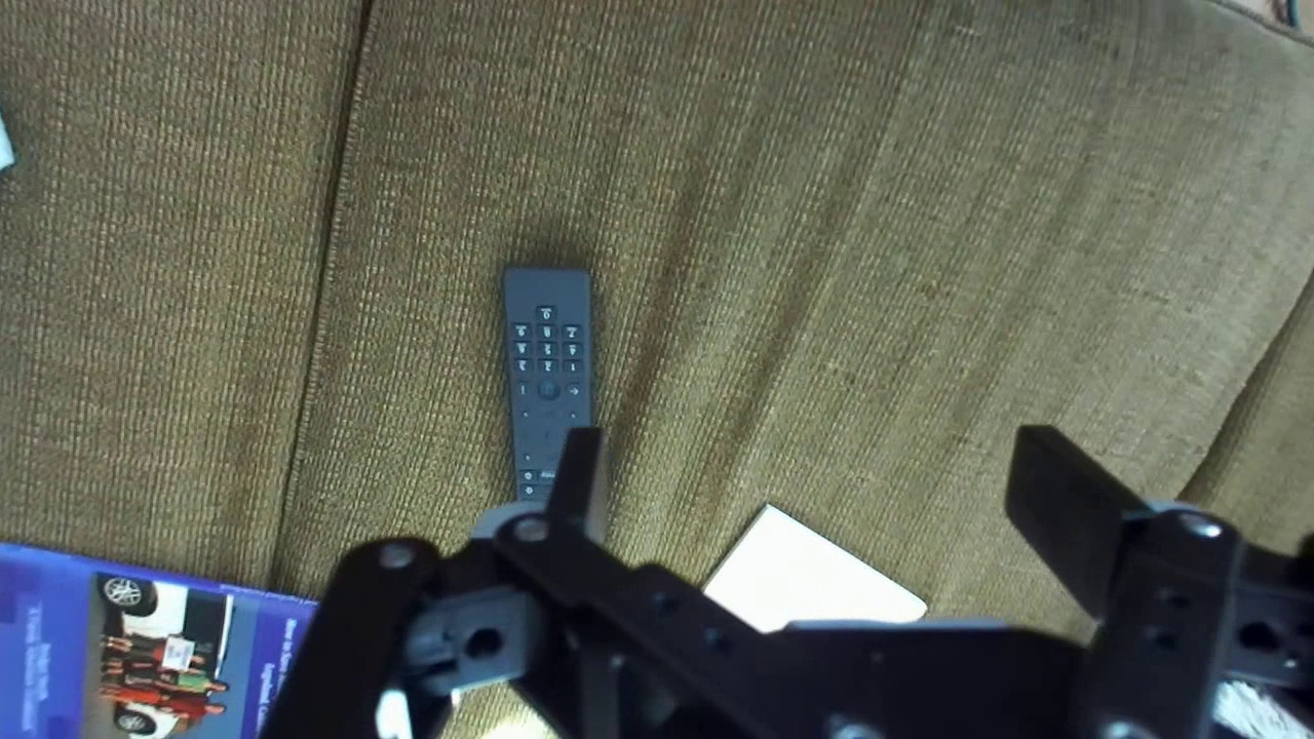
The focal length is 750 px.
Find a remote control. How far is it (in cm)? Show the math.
Pixel: (549, 306)
Endpoints: (508, 383), (591, 381)
Span in pixels = sqrt((591 - 508)^2 + (383 - 381)^2) = 83 px
True span ≈ 4.4 cm
Depth = focal length * true span / span in pixels = 750 * 4.4 / 83 = 39.8 cm
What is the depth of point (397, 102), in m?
0.380
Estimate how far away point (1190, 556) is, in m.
0.106
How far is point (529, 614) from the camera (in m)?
0.114
